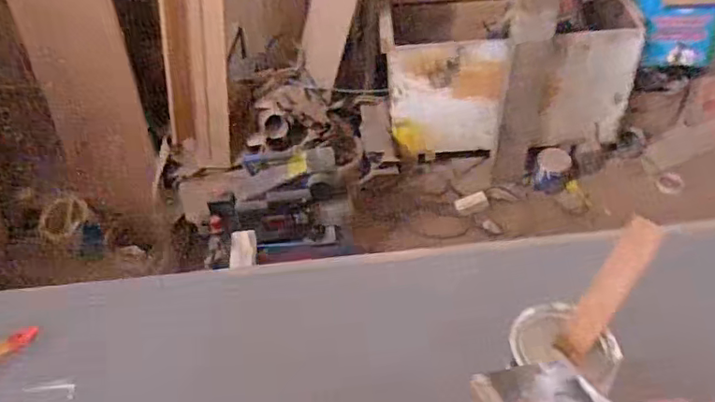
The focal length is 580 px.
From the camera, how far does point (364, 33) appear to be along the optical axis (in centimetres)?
193.9

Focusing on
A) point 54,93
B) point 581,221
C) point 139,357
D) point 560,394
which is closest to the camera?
point 560,394

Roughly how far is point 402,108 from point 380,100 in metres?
0.098

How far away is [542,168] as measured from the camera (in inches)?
80.36

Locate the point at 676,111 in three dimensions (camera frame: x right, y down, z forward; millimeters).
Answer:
(1156, -324, 2090)

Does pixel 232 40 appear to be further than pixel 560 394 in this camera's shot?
Yes

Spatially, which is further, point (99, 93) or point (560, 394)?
point (99, 93)

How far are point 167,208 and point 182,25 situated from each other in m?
0.650

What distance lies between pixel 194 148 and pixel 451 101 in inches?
34.22

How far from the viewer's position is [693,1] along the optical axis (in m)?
1.831

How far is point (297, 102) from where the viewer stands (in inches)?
75.05

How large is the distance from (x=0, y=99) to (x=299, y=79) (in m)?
1.104

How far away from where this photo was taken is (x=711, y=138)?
6.926ft

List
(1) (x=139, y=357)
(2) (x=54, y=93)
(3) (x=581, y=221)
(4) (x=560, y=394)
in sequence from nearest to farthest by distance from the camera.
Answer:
1. (4) (x=560, y=394)
2. (1) (x=139, y=357)
3. (2) (x=54, y=93)
4. (3) (x=581, y=221)

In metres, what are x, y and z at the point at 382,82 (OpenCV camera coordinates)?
(0.086, -0.410, 1.998)

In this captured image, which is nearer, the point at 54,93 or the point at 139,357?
the point at 139,357

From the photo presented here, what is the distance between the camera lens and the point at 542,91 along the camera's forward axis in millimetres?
1872

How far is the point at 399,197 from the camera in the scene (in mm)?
2094

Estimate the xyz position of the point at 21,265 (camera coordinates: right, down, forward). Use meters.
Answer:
(-1.169, 0.223, 2.008)

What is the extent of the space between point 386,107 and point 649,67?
36.24 inches

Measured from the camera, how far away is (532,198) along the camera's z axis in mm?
2068

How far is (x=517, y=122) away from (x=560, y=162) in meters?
0.232

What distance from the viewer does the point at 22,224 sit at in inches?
77.09
